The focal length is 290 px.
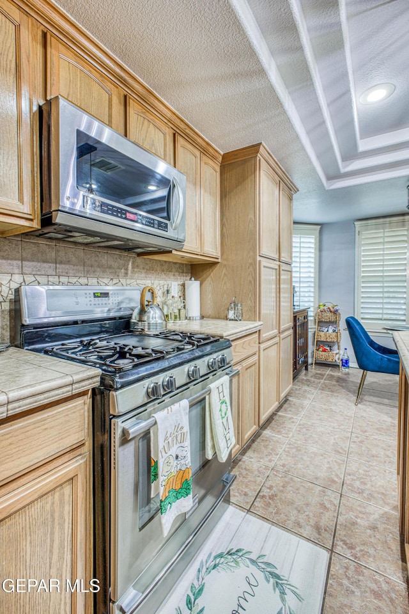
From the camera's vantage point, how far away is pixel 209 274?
254 centimetres

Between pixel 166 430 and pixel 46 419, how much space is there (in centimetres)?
42

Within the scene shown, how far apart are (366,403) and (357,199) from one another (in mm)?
2391

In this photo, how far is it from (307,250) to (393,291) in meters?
1.39

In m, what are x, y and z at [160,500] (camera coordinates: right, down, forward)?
(-0.16, 0.70, 1.07)

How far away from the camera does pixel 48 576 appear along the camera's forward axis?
87 centimetres

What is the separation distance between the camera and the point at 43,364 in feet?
3.40

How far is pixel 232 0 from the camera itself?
114 centimetres

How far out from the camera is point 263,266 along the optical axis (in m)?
2.40

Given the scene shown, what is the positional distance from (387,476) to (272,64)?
8.45 ft

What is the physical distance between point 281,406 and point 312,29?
293 cm

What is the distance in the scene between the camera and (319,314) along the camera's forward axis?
4.57 metres

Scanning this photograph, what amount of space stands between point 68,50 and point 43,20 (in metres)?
0.11

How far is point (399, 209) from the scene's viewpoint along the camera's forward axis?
404cm

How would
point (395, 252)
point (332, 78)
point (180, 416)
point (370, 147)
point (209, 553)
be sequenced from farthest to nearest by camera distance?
point (395, 252) → point (370, 147) → point (332, 78) → point (209, 553) → point (180, 416)

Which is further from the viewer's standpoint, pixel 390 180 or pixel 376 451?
pixel 390 180

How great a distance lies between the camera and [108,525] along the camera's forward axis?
969 mm

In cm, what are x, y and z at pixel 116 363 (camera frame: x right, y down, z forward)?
(-32, 21, 107)

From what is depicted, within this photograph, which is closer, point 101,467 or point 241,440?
point 101,467

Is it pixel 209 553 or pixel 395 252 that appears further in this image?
pixel 395 252

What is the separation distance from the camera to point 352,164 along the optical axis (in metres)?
2.96

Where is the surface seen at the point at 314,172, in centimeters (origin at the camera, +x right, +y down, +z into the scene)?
(105, -128, 279)

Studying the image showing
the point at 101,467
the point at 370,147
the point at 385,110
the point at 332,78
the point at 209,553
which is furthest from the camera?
the point at 370,147
